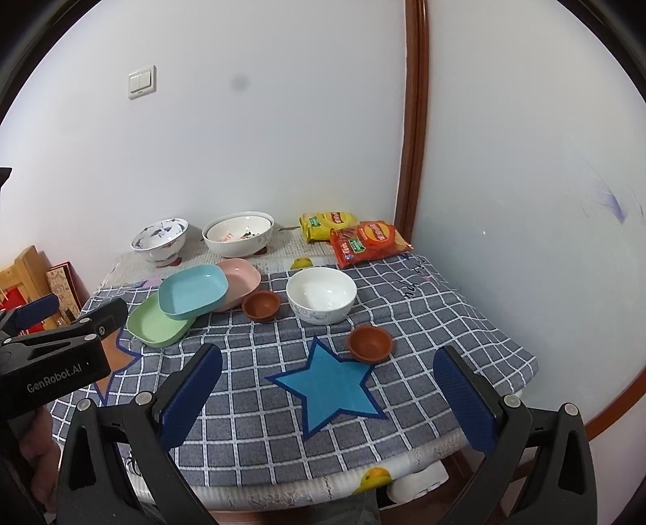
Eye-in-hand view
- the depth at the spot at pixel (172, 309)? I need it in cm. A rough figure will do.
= 40
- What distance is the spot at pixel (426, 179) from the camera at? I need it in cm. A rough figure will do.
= 71
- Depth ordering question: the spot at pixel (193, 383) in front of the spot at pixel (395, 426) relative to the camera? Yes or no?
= yes
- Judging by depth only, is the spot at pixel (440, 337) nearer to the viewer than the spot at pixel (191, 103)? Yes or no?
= yes
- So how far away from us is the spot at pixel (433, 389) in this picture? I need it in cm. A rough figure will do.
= 32
